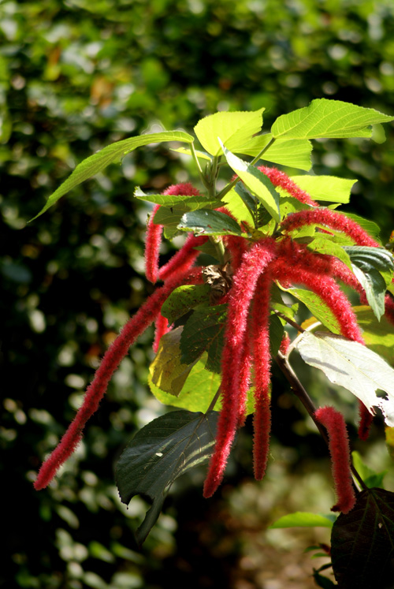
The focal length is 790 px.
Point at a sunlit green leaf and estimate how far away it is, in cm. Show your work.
Position in the image: (110, 158)
Endpoints: (31, 219), (181, 131)
Size in the image = sqrt((181 - 31)^2 + (219 - 131)^2) = 174 px
True size ≈ 18.3 cm
Distance from the camera = focal length * true size / size in the image = 790 * 18.3 / 174 = 83.1 cm
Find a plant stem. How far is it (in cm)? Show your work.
Position in the image: (308, 404)
Endpoints: (276, 355), (363, 489)
Size in the image = sqrt((363 - 276)^2 + (489 - 355)^2) = 160 px
True size ≈ 17.7 cm
Distance from the camera = focal length * true size / size in the image = 790 * 17.7 / 160 = 87.4 cm
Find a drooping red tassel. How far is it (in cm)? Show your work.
Position in the image: (234, 354)
Endpoints: (208, 496), (255, 243)
Size in the image = sqrt((255 - 208)^2 + (496 - 243)^2) = 257 px
True size ≈ 23.2 cm
Distance from the camera = focal length * true size / size in the image = 790 * 23.2 / 257 = 71.3 cm
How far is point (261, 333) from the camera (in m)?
0.737
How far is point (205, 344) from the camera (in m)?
0.870
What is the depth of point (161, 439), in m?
0.910
